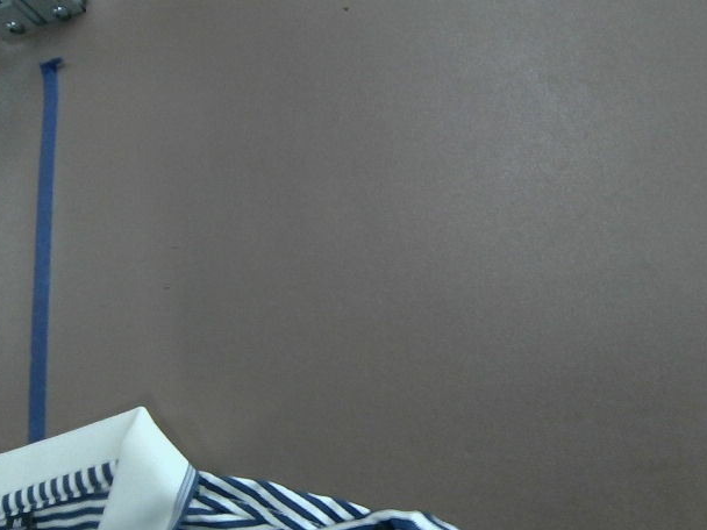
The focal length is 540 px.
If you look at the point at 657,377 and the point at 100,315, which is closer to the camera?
the point at 657,377

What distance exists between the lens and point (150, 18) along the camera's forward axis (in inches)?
12.89

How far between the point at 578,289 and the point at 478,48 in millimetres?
131

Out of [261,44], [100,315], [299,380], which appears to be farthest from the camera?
[261,44]

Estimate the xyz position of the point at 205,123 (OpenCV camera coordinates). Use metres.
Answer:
(-0.081, -0.077, 0.296)

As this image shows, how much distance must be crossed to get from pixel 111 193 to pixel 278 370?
5.57 inches

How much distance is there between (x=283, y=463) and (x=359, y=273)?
0.091m

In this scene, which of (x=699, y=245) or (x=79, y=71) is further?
(x=79, y=71)

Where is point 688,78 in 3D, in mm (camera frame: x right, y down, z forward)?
(151, -84, 241)

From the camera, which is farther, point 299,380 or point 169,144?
point 169,144

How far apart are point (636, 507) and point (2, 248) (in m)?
0.336

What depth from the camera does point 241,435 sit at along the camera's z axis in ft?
0.795

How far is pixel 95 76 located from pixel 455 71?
213 millimetres

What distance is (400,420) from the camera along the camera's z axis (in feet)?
0.748

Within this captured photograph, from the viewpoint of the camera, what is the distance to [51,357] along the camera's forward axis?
0.277 metres

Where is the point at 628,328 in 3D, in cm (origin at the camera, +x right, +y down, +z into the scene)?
(11.2, 2.6, 21.8)

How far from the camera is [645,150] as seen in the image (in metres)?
0.236

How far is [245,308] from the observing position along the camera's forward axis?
0.259 m

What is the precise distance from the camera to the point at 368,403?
23.3 centimetres

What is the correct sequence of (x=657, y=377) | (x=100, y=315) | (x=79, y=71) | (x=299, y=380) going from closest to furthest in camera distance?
(x=657, y=377) < (x=299, y=380) < (x=100, y=315) < (x=79, y=71)

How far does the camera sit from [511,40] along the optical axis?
0.877ft

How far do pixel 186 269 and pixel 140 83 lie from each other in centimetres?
12.3

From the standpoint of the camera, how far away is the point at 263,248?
0.872 feet
